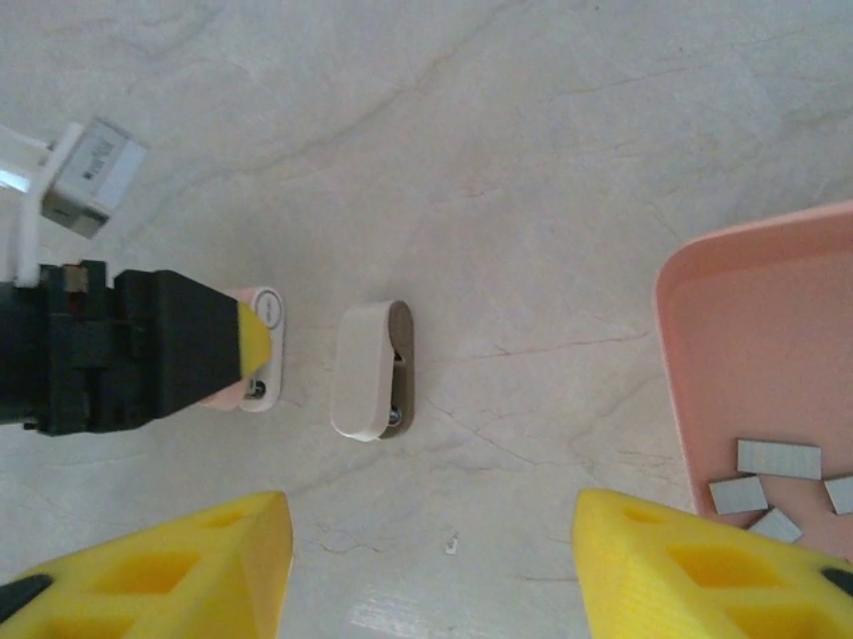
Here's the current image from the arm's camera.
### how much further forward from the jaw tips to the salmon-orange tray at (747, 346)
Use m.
0.115 m from the fingertips.

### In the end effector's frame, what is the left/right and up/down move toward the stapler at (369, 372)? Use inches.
Go 1.0 in left and 2.1 in down.

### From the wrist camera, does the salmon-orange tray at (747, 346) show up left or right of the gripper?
I'd say right.

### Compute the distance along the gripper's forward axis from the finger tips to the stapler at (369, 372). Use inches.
I'd say 5.4 in.

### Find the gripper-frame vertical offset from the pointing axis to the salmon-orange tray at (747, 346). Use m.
It's 0.028 m down in the gripper's frame.

